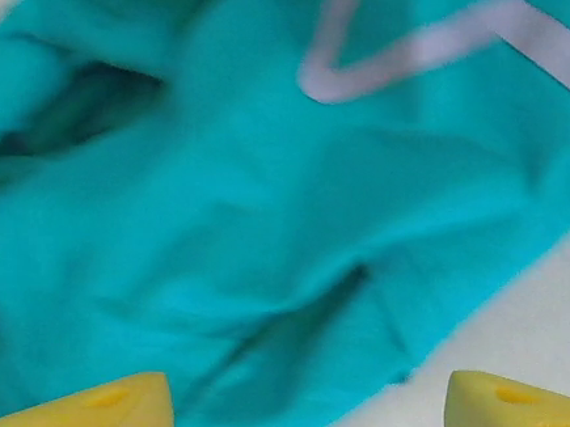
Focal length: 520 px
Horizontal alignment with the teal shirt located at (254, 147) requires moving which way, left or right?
left
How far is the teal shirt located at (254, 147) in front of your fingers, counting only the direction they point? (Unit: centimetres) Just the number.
9.2
